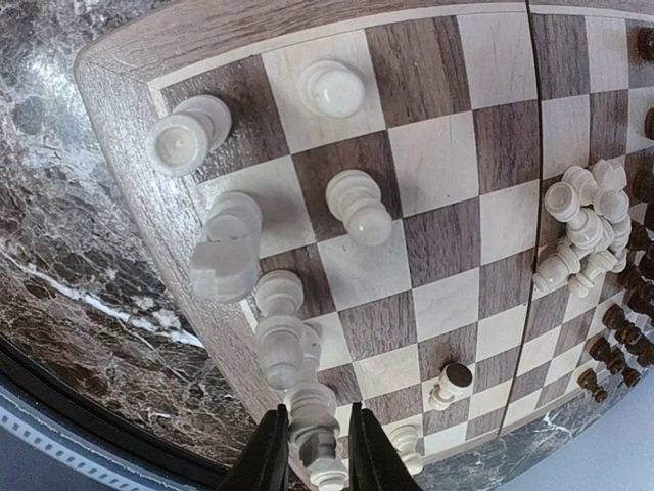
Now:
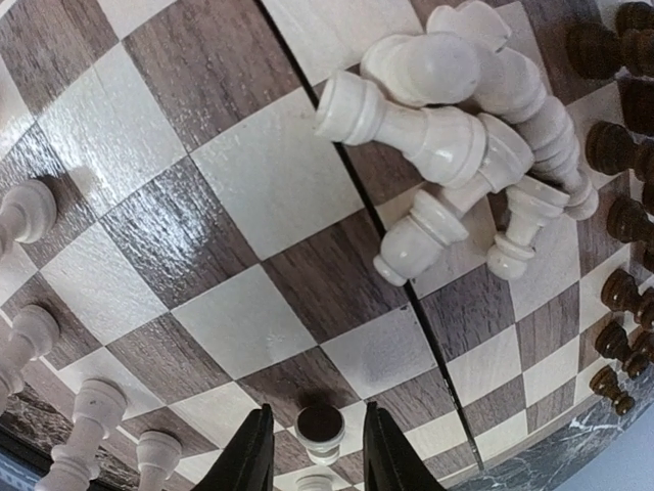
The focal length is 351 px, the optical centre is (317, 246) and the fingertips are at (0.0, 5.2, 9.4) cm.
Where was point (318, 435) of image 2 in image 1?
[459, 382]
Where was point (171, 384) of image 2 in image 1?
[370, 344]
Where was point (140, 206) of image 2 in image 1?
[437, 217]
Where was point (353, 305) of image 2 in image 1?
[505, 299]
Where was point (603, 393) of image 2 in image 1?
[587, 386]
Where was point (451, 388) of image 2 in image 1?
[518, 361]
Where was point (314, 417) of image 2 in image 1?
[455, 371]
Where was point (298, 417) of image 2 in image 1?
[447, 370]
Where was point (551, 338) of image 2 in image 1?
[572, 339]
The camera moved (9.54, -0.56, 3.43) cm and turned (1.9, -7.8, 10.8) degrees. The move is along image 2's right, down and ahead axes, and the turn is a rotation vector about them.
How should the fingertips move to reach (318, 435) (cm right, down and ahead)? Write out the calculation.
Match in image 1: (459, 382)
Lens distortion: too large to triangulate
Depth: about 9.7 cm
Right of the camera: about 0.0 cm
Down from the camera: about 5.8 cm
From the fingertips = (right, down, depth) - fingertips = (0.0, 5.8, 9.7) - (0.0, 5.2, 9.4) = (0.0, 0.6, 0.3) cm
Between the fingers? yes
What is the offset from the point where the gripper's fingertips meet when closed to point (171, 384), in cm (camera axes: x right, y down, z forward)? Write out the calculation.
Match in image 1: (370, 344)
Lens distortion: too large to triangulate
Depth: about 10.0 cm
Right of the camera: about -4.7 cm
Down from the camera: about 4.4 cm
From the fingertips = (right, down, depth) - fingertips = (-4.7, 4.4, 10.0) - (0.0, 5.2, 9.4) = (-4.7, -0.8, 0.6) cm
Between the fingers? maybe
